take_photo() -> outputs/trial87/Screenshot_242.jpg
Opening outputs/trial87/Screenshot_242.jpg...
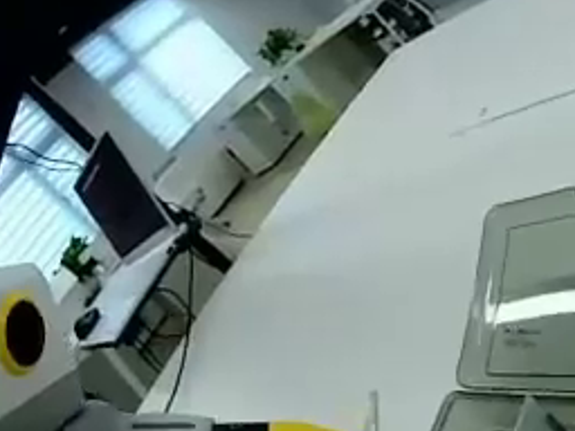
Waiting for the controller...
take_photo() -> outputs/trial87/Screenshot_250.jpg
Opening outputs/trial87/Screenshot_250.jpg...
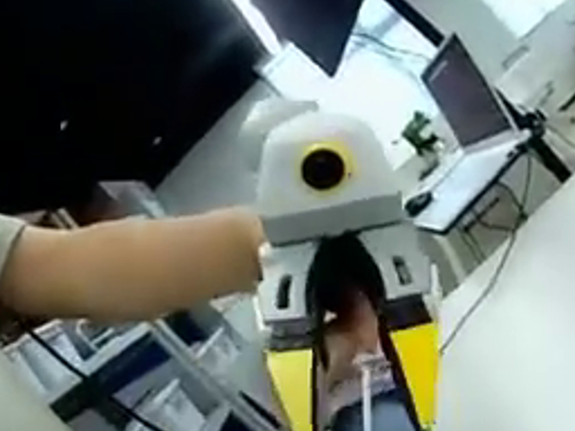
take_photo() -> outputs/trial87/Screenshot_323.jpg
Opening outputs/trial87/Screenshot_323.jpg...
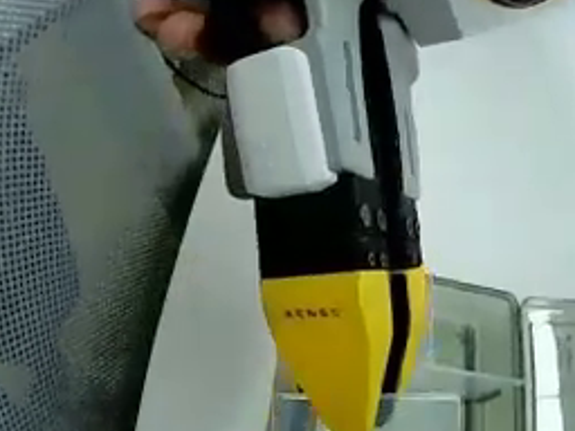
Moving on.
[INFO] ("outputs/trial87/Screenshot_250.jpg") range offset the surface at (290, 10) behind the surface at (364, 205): 84.4cm
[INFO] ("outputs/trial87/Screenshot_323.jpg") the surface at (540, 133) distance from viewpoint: 41.1cm
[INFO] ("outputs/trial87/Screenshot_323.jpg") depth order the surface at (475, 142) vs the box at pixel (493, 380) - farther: the surface at (475, 142)
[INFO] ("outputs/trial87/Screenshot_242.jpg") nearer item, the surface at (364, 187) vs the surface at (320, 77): the surface at (364, 187)
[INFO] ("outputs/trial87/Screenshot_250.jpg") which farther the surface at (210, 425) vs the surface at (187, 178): the surface at (187, 178)
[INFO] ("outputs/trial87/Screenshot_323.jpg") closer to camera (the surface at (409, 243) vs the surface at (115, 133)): the surface at (409, 243)
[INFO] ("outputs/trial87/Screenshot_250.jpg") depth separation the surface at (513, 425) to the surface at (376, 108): 393.2cm
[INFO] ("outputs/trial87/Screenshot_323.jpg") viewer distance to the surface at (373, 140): 14.0cm
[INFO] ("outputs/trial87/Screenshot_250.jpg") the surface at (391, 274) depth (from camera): 22.4cm
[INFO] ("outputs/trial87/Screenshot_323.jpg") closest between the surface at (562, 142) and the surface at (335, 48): the surface at (335, 48)
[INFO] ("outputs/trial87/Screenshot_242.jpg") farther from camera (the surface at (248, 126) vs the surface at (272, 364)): the surface at (248, 126)
